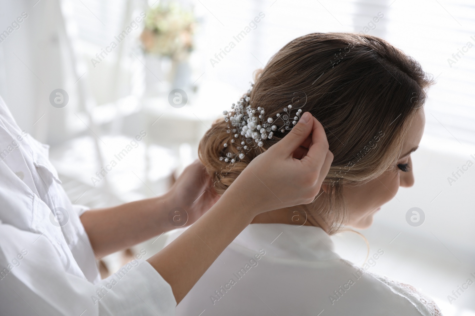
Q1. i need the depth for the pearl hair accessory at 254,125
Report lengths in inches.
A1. Around 17.6 in.

